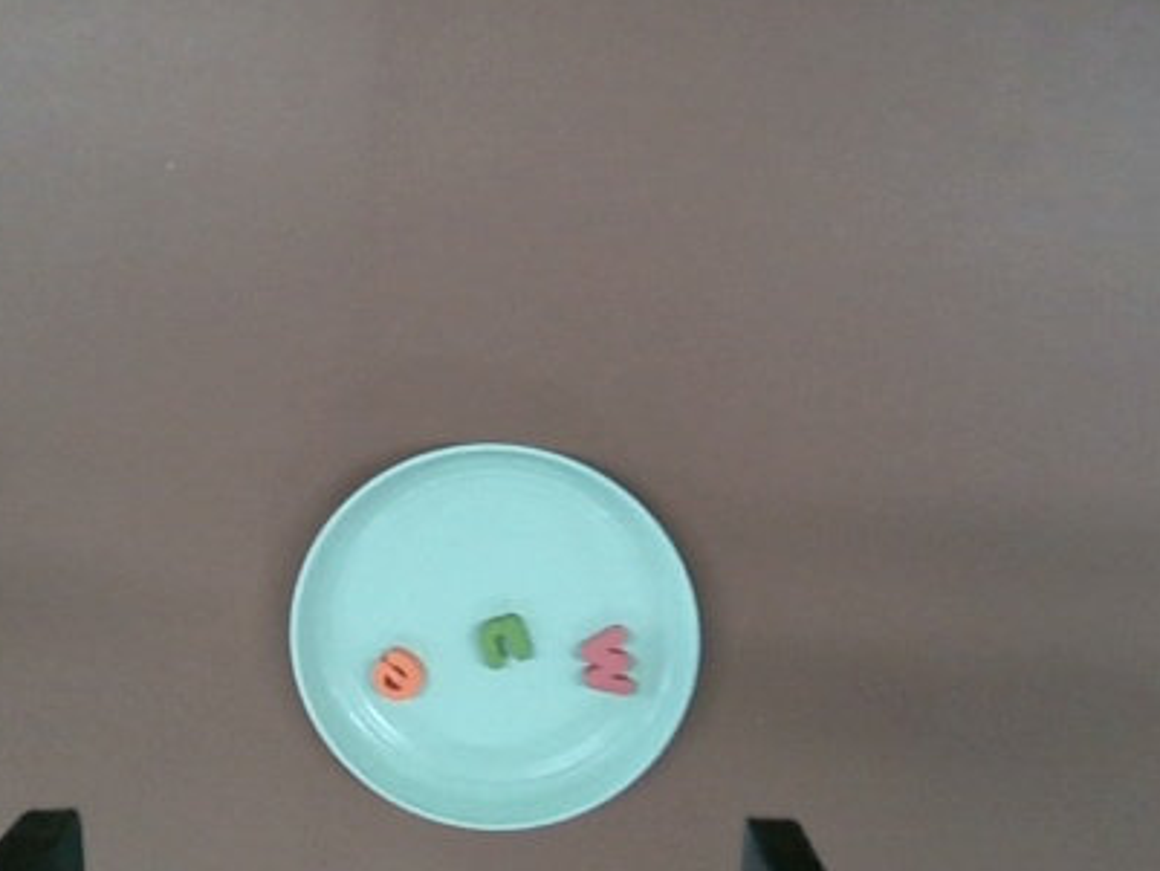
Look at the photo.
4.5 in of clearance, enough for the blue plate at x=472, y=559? no
